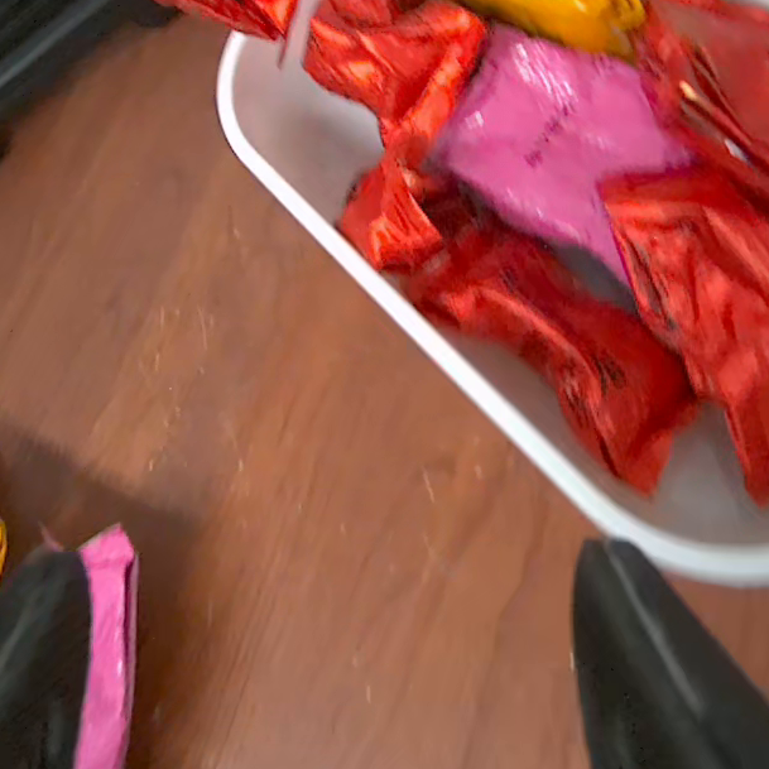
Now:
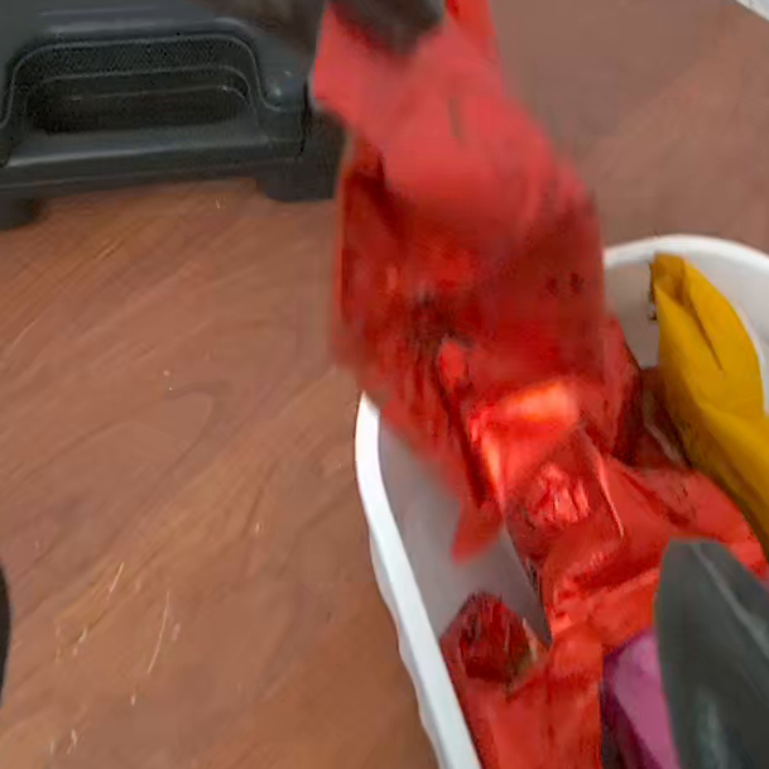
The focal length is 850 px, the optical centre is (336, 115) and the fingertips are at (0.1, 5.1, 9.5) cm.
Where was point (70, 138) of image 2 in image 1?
out of view
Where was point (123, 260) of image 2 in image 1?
[78, 134]
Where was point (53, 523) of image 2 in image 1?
[110, 312]
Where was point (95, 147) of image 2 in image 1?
[5, 71]
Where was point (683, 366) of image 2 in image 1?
out of view
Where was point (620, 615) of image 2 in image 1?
[427, 118]
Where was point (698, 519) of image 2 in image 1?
[437, 30]
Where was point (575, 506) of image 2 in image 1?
[364, 75]
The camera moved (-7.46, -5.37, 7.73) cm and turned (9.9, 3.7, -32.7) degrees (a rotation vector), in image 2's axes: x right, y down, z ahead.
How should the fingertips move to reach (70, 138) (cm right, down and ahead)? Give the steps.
In image 1: out of view, so can't triangulate
Depth ~ 31.7 cm
Right of the camera = (x - centre x) * depth / focal length = (70 - 336) * 31.7 / 850 = -9.9 cm
Down from the camera = (y - centre y) * depth / focal length = (138 - 115) * 31.7 / 850 = 0.9 cm
From the fingertips = (right, down, depth) - fingertips = (-9.9, 0.9, 31.7) - (0.1, 5.1, 9.5) = (-10.0, -4.2, 22.2) cm
Between the fingers? no
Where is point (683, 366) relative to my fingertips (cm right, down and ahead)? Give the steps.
In image 1: out of view, so can't triangulate
Depth ~ 24.9 cm
Right of the camera ~ 10.2 cm
Down from the camera ~ 6.9 cm
From the fingertips = (right, down, depth) - fingertips = (10.2, 6.9, 24.9) - (0.1, 5.1, 9.5) = (10.1, 1.8, 15.4) cm
Between the fingers? no
